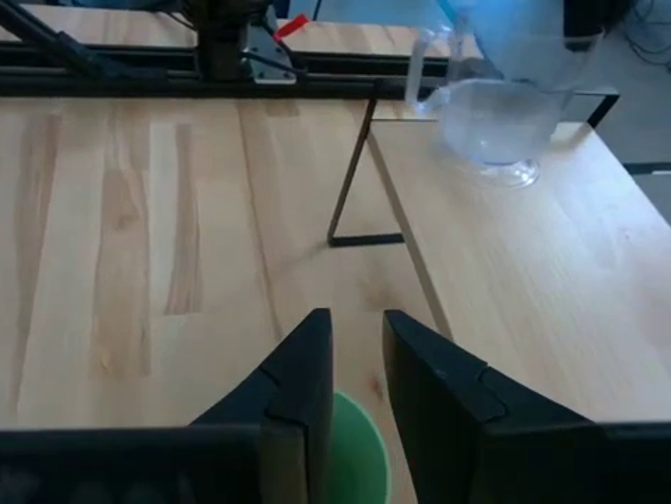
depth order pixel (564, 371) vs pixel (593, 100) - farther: pixel (593, 100)
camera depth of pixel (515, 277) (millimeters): 267
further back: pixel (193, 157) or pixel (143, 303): pixel (193, 157)
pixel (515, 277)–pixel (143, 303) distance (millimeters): 284
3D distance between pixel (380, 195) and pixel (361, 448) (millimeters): 316
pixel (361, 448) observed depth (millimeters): 228
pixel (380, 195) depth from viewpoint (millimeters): 498
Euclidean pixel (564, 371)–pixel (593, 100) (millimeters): 238
